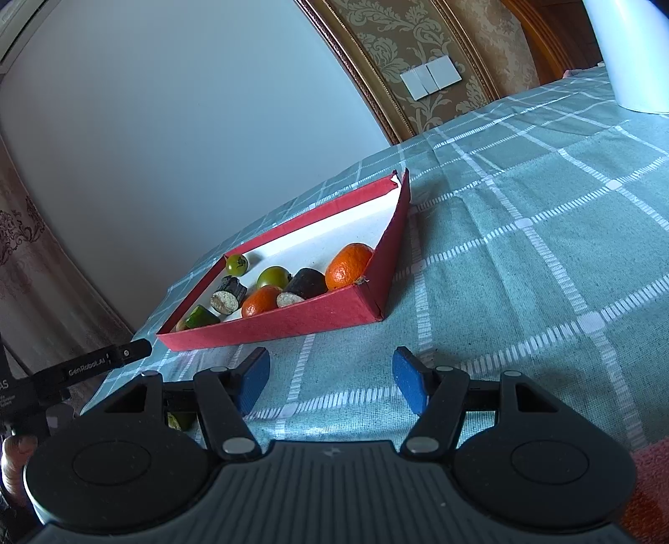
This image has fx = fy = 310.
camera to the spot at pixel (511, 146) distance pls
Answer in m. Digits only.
0.312
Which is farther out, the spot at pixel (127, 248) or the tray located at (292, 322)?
spot at pixel (127, 248)
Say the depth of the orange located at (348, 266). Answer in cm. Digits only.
22.2
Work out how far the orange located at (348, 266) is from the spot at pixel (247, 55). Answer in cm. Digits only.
88.0
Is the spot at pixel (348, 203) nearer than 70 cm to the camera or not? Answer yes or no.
yes
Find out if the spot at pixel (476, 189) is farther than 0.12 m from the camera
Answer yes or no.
yes
